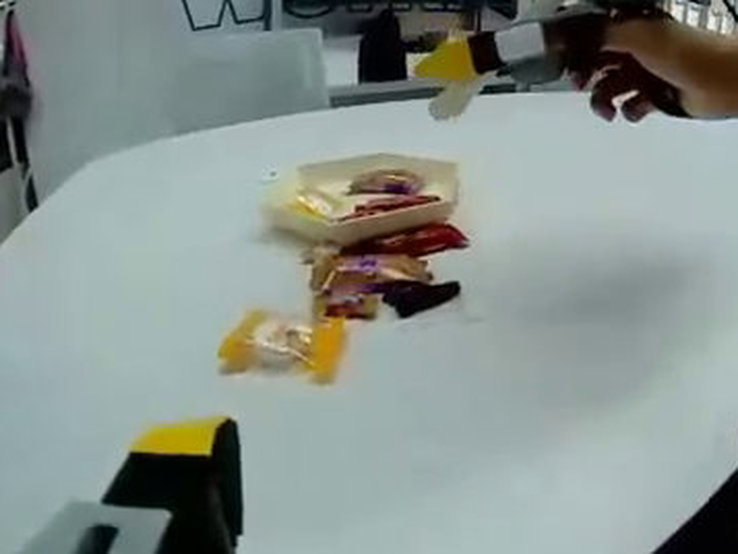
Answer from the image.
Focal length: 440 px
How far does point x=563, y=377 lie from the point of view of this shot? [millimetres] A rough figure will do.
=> about 214 mm
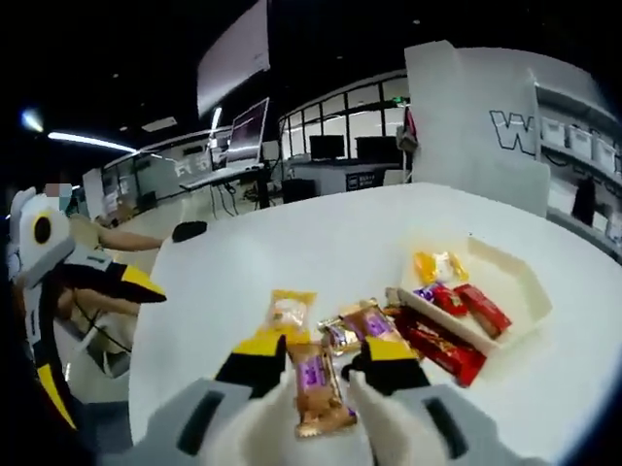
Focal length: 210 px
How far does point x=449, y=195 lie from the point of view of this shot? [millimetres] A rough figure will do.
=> about 700 mm
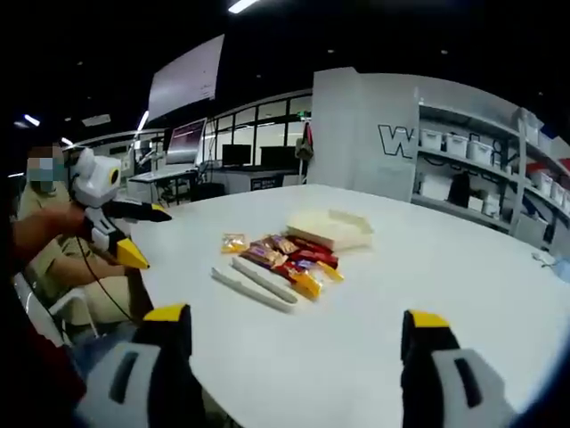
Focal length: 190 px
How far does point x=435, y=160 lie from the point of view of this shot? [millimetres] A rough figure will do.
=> about 1895 mm
